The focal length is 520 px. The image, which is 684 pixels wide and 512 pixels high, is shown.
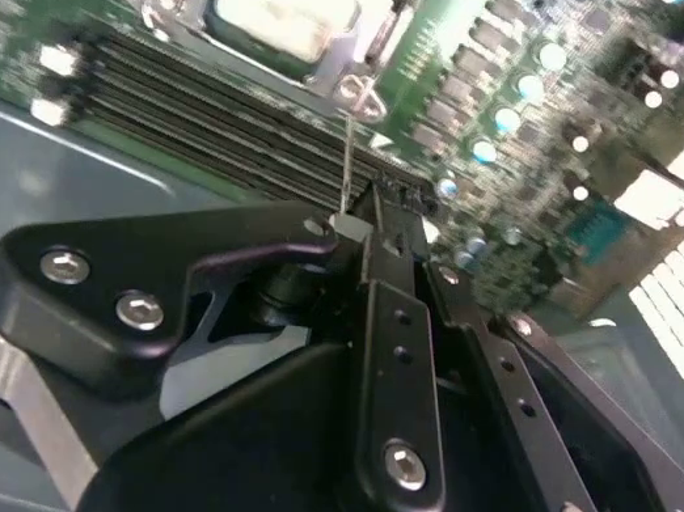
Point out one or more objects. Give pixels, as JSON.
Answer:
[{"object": "thin wire cpu locking lever", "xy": [346, 157]}]

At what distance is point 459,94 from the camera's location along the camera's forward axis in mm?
187

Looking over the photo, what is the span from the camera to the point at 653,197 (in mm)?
183

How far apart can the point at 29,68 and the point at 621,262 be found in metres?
0.24

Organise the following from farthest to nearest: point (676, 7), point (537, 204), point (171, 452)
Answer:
point (537, 204) → point (676, 7) → point (171, 452)

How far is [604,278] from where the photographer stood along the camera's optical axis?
0.21m

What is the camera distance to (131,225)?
85 mm

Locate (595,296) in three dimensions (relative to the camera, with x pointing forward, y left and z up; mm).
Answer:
(212, -105, -17)

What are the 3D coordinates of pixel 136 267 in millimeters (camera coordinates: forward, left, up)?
(77, 30, -2)

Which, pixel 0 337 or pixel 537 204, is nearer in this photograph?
pixel 0 337

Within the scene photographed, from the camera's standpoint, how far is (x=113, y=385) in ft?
0.22

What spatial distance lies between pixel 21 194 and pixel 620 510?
0.616 ft

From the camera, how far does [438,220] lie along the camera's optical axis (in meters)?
0.20

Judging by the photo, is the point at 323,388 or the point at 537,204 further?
the point at 537,204

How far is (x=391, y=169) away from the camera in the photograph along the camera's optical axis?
21.0cm

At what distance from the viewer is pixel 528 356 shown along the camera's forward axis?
10.7 cm

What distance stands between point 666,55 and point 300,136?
0.447ft

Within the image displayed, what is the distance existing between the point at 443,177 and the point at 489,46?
0.05 metres
